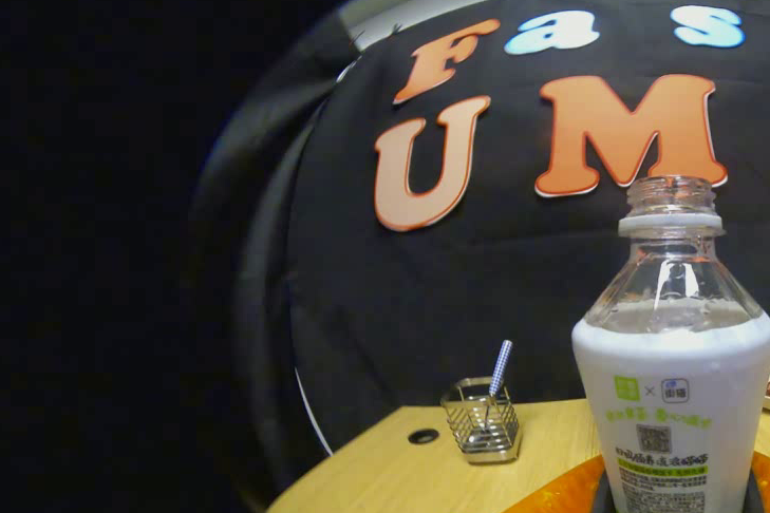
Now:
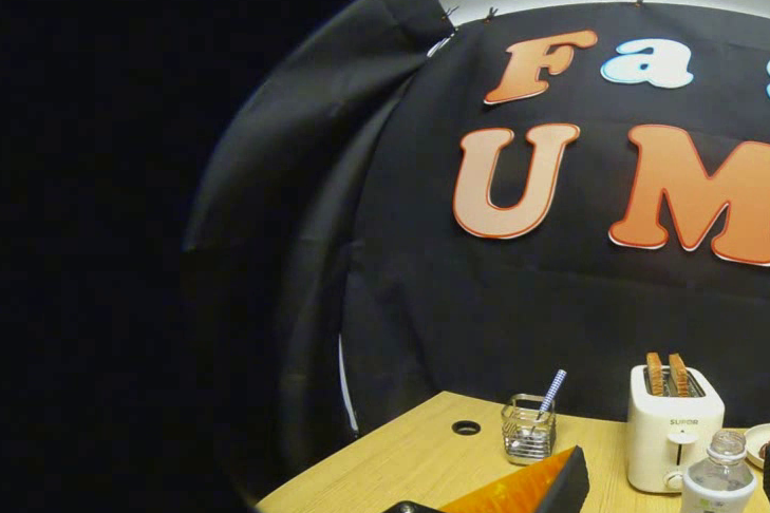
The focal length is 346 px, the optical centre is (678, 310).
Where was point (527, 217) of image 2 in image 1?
[449, 195]
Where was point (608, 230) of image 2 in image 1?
[534, 184]
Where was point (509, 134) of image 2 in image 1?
[421, 123]
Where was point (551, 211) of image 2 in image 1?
[472, 181]
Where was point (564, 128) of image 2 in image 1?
[474, 101]
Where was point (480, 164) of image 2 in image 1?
[395, 159]
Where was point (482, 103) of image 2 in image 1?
[391, 105]
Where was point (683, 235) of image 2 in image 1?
[616, 172]
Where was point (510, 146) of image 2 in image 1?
[423, 133]
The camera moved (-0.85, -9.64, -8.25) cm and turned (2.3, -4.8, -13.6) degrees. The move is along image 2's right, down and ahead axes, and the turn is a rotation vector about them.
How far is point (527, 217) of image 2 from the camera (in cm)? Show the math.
In image 1: (449, 195)
Lens distortion: too large to triangulate
Estimated depth ≈ 61.3 cm
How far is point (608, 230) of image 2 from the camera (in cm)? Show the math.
In image 1: (534, 184)
Lens distortion: too large to triangulate
Estimated depth ≈ 62.4 cm
